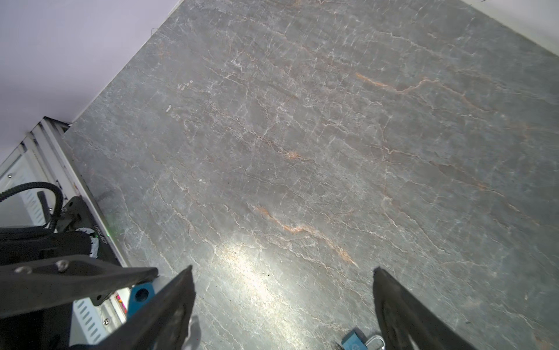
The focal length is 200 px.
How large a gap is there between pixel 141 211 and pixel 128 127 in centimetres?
17.0

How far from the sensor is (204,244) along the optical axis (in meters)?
0.338

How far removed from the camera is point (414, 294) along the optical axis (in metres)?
0.268

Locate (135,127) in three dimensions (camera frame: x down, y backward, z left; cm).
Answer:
(-8.0, -40.8, 30.7)

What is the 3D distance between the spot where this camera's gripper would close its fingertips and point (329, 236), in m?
0.224

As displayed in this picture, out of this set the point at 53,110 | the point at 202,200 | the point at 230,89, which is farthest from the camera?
the point at 53,110

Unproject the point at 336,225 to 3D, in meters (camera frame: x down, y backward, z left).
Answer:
(0.081, -0.302, -0.082)

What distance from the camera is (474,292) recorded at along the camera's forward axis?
25.6 centimetres

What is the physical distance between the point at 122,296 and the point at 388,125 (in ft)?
1.760

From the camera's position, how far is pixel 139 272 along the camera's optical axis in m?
0.117

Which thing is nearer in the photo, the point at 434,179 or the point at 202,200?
the point at 434,179

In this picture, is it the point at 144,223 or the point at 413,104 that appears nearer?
the point at 413,104

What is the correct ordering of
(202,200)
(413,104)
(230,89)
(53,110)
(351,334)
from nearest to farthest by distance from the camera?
(351,334) → (413,104) → (202,200) → (230,89) → (53,110)

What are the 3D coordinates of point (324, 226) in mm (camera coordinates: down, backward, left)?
(84, -304, -65)

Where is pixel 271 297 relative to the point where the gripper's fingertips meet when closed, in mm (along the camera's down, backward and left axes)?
(136, -209, 16)

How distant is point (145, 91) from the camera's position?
41.9 cm

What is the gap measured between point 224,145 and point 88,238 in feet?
0.957

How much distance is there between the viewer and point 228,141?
1.183 ft

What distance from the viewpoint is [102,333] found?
0.344m

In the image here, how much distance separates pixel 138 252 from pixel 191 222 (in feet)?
0.383

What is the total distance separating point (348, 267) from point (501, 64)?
1.193ft

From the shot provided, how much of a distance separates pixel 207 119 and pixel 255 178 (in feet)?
0.484

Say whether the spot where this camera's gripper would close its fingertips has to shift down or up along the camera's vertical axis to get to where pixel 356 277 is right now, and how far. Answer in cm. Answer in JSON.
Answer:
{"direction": "down", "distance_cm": 9.7}

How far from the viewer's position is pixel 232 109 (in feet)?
1.213

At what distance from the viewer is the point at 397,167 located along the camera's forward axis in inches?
11.72

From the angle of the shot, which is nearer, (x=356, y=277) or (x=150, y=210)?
(x=356, y=277)

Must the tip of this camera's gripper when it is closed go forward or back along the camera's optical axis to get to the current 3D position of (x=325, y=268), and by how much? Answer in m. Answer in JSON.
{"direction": "forward", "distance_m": 0.200}
